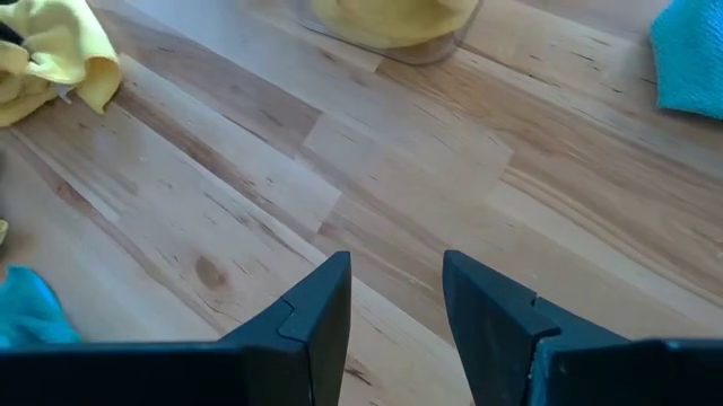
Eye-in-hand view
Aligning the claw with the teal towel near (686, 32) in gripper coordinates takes 0.163 m to the right and 0.074 m up.
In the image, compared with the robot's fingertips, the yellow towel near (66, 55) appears higher.
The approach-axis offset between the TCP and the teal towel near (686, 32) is 0.125 m.
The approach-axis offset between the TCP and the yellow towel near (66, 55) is 0.285 m.
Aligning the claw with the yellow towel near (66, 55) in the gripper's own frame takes 0.305 m to the left and 0.067 m up.
